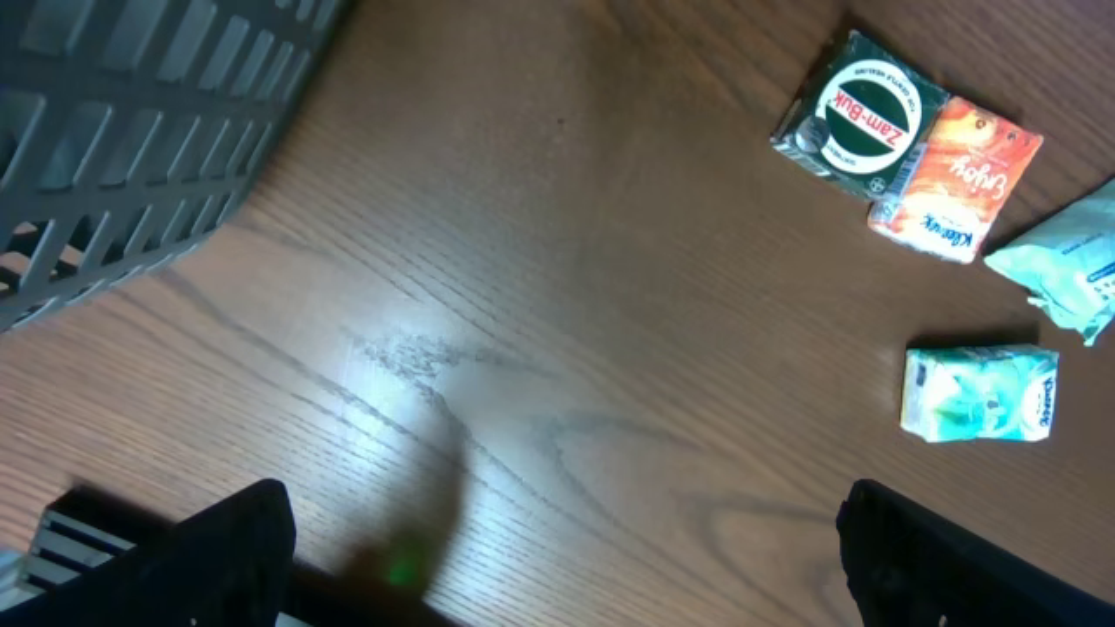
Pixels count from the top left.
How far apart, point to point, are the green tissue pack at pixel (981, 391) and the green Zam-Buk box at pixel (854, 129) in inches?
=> 6.6 inches
